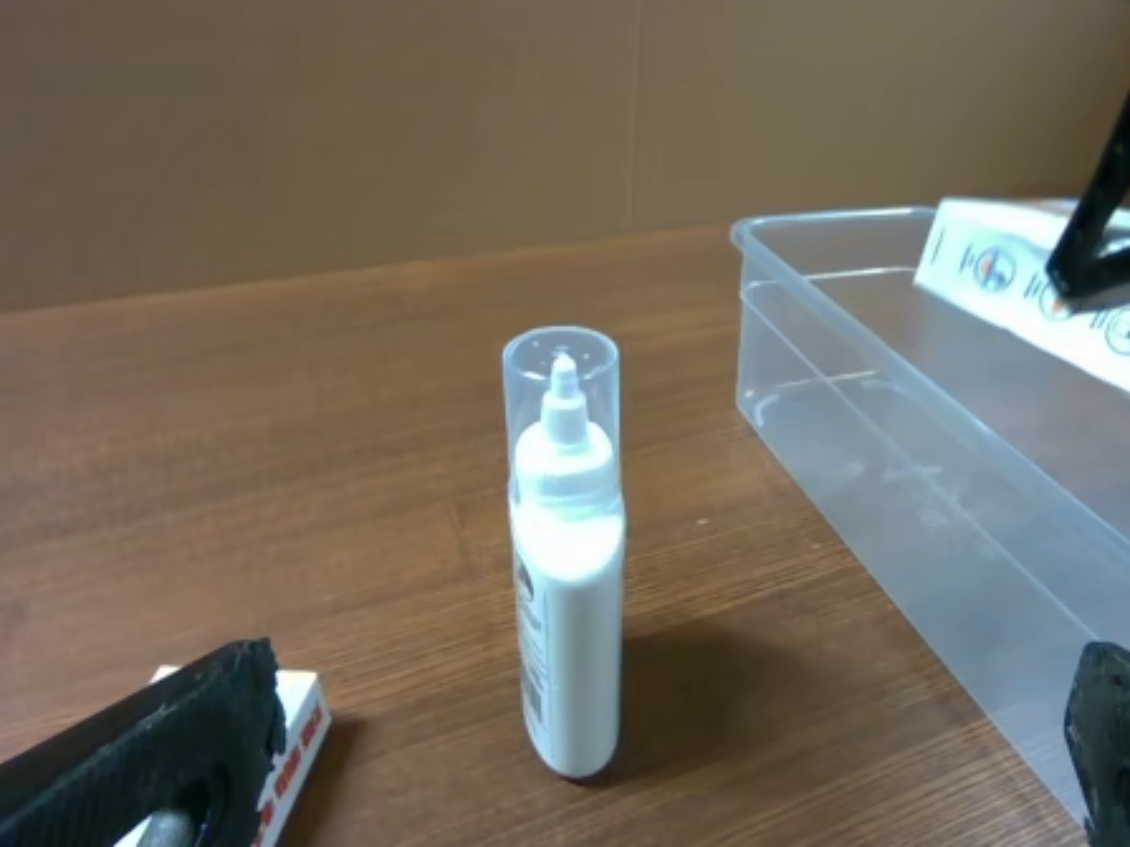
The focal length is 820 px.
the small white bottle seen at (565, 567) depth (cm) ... 21
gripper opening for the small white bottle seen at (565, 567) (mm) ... 30
